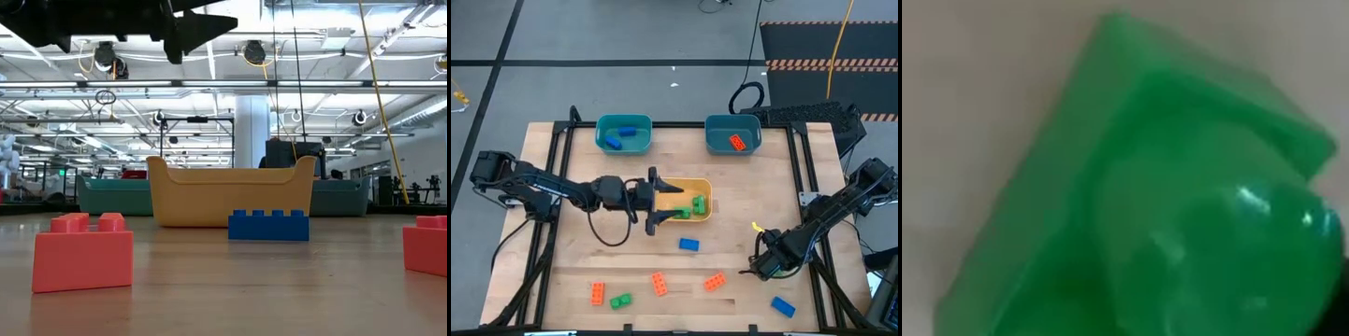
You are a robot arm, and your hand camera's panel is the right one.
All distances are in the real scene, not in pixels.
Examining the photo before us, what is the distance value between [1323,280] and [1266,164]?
0.013 meters

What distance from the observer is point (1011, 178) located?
0.107m

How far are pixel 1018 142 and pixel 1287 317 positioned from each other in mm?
46

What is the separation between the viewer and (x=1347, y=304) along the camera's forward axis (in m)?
0.087

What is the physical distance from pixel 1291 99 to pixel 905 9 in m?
0.059

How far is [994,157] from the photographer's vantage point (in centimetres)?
10.5

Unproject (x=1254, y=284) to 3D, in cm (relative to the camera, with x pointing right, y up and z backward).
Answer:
(1.2, -1.2, -7.5)

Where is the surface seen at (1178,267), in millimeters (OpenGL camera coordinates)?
(5, -10, -72)

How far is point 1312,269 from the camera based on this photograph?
7.7 cm

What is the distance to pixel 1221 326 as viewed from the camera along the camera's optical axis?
75mm

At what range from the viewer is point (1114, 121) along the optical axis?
8.4 cm

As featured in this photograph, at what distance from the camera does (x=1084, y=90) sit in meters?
0.094

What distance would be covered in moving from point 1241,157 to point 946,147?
0.151 feet

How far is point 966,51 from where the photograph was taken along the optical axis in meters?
0.095

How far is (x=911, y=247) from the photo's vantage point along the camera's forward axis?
0.361ft

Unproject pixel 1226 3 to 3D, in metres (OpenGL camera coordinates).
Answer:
(0.013, 0.023, -0.101)

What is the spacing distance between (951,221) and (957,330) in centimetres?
1.7
